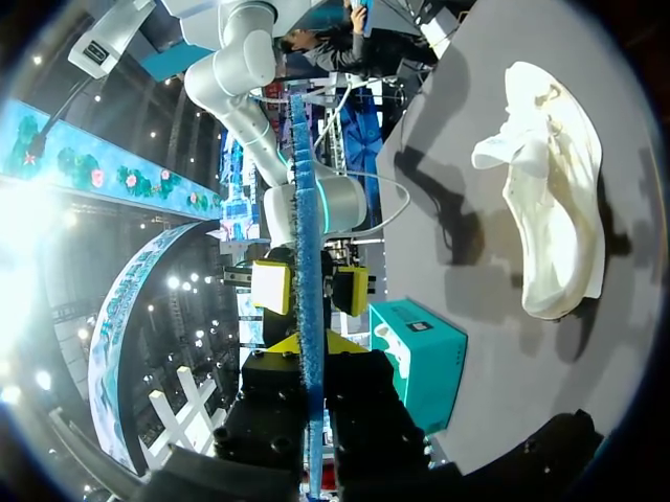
### Tell me how far into the scene pixel (184, 252) sits, measured from the camera. Answer in a sentence.
It's roughly 15.7 ft from the lens.

### Tell me if pixel (201, 299) is nearer to the camera than 40 ft.
yes

### Estimate the distance from the camera to pixel (142, 226). Answer in a sentence.
I'd say 11.8 ft.

### Work out how far pixel (217, 313) is from pixel (196, 198). Answer in a sentence.
They're about 12.1 ft apart.

